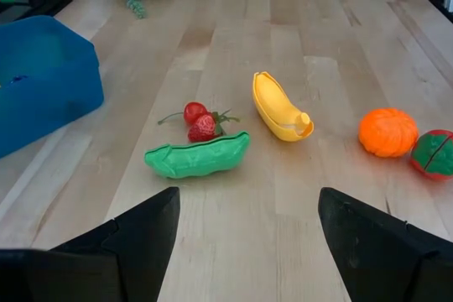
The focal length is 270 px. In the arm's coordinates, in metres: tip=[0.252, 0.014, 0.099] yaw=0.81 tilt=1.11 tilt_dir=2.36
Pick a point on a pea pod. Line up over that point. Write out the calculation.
Pea pod: at (195, 159)
Going straight down, the gripper lands at: (236, 287)
Error right in the image: about -0.034 m
Error up in the image: about 0.092 m
Image right, in the arm's axes = (cos(yaw), sin(yaw)) = (cos(0.81), sin(0.81)) = (0.689, 0.724)
Image up, in the arm's axes = (-sin(yaw), cos(yaw)) = (-0.724, 0.689)
Move = error right * image right + error up * image up = -0.034 * (0.689, 0.724) + 0.092 * (-0.724, 0.689) = (-0.090, 0.039) m
Target = tip + move = (0.252, 0.014) + (-0.090, 0.039) = (0.162, 0.053) m
Distance to move = sqrt((-0.090)^2 + 0.039^2) = 0.098 m
Lined up to begin with (within 0.02 m)? 0.098 >= 0.02, so no
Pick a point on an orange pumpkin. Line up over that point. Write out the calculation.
Orange pumpkin: at (388, 130)
Going straight down, the gripper lands at: (236, 287)
Error right in the image: about 0.140 m
Error up in the image: about 0.122 m
Image right, in the arm's axes = (cos(yaw), sin(yaw)) = (cos(0.81), sin(0.81)) = (0.689, 0.724)
Image up, in the arm's axes = (-sin(yaw), cos(yaw)) = (-0.724, 0.689)
Move = error right * image right + error up * image up = 0.140 * (0.689, 0.724) + 0.122 * (-0.724, 0.689) = (0.008, 0.185) m
Target = tip + move = (0.252, 0.014) + (0.008, 0.185) = (0.260, 0.199) m
Distance to move = sqrt(0.008^2 + 0.185^2) = 0.185 m
Lined up to begin with (within 0.02 m)? 0.185 >= 0.02, so no
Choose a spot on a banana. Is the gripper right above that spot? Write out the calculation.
Banana: at (288, 122)
Going straight down, the gripper lands at: (236, 287)
Error right in the image: about 0.050 m
Error up in the image: about 0.133 m
Image right, in the arm's axes = (cos(yaw), sin(yaw)) = (cos(0.81), sin(0.81)) = (0.689, 0.724)
Image up, in the arm's axes = (-sin(yaw), cos(yaw)) = (-0.724, 0.689)
Move = error right * image right + error up * image up = 0.050 * (0.689, 0.724) + 0.133 * (-0.724, 0.689) = (-0.062, 0.128) m
Target = tip + move = (0.252, 0.014) + (-0.062, 0.128) = (0.190, 0.142) m
Distance to move = sqrt((-0.062)^2 + 0.128^2) = 0.142 m
Lined up (within 0.02 m)? 0.142 >= 0.02, so no
